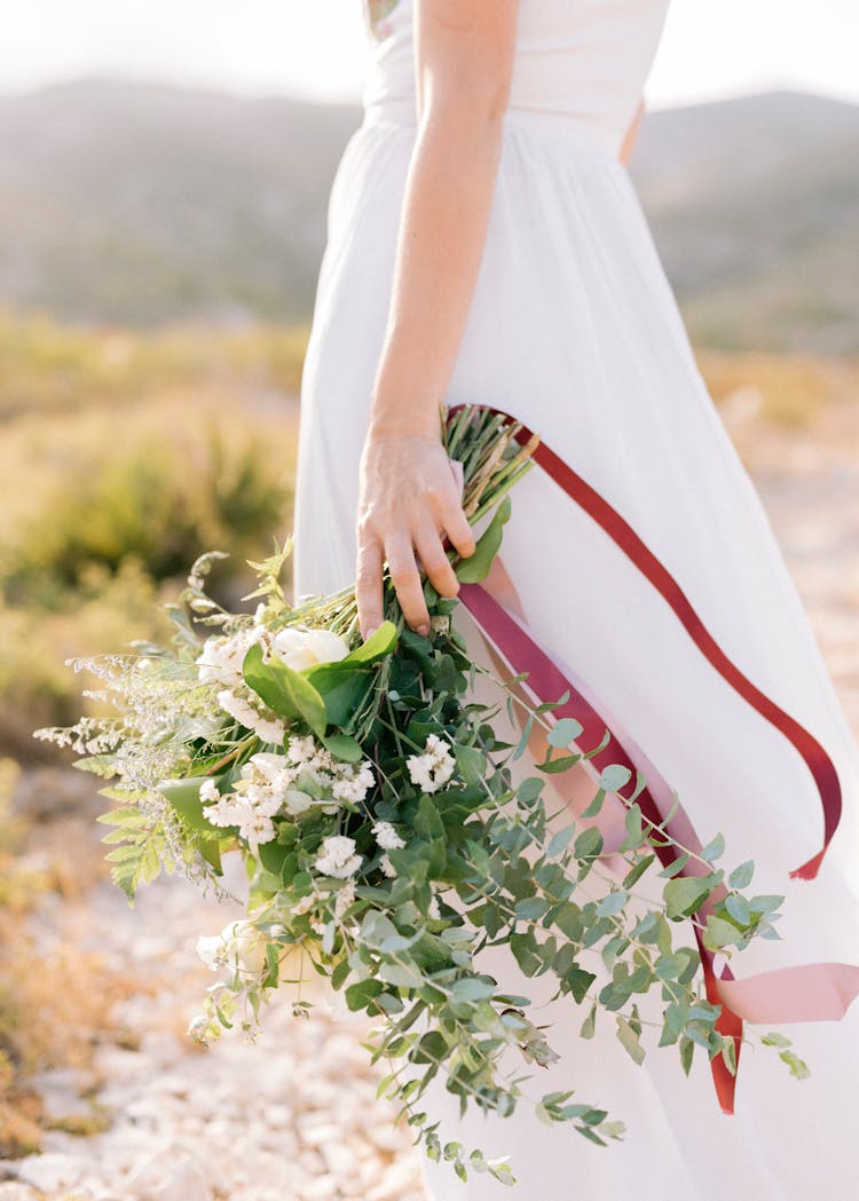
From where the picture was taken, the green leaf at pixel (285, 690) is about 1.3 meters away.
From where the picture was taken, the bouquet is about 1.3 meters away.
From where the picture was taken, the ribbon tail at pixel (691, 629) is about 1.5 meters away.
From where the picture was taken, point (611, 331) is about 1.5 meters away.
From where the picture was taken, point (562, 100) is about 1.5 meters away.
From where the picture was taken, point (375, 226) is about 1.5 meters away.
Relative to the camera, point (466, 568) sits at a depth of 1.4 meters.
